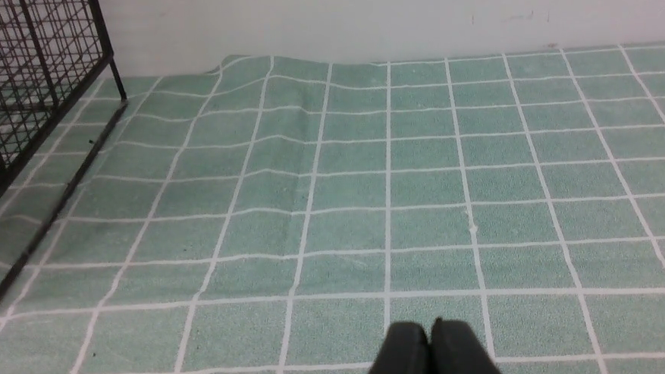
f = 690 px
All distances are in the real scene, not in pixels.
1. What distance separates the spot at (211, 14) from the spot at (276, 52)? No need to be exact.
Looks like 6 cm.
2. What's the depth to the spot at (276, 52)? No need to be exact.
Approximately 60 cm.
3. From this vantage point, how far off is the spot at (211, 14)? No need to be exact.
Around 58 cm.
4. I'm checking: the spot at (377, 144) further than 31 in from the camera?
Nope
